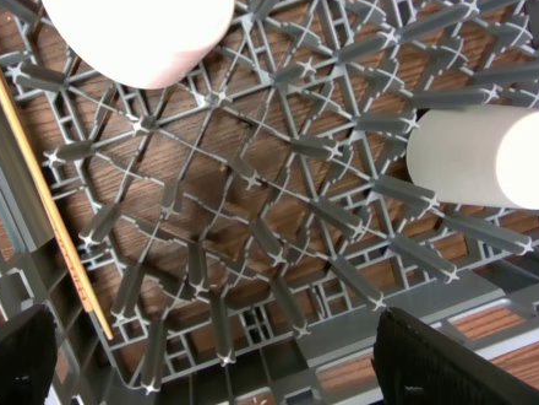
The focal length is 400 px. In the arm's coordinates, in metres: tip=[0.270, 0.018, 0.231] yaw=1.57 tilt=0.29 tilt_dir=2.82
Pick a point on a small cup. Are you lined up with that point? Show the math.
Small cup: pixel (499, 158)
Where the gripper would land: (189, 179)
Gap right in the picture ≈ 0.173 m
Gap up in the picture ≈ 0.029 m
Picture right, in the arm's axes = (cos(yaw), sin(yaw)) = (cos(1.57), sin(1.57)) = (0.001, 1.000)
Picture up, in the arm's axes = (-sin(yaw), cos(yaw)) = (-1.000, 0.001)
Move = gap right × picture right + gap up × picture up = 0.173 × (0.001, 1.000) + 0.029 × (-1.000, 0.001) = (-0.029, 0.173) m
Goal = tip + move = (0.270, 0.018) + (-0.029, 0.173) = (0.241, 0.191) m
Distance to move = √((-0.029)² + 0.173²) = 0.175 m
Lined up (within 0.02 m)? 0.175 ≥ 0.02, so no
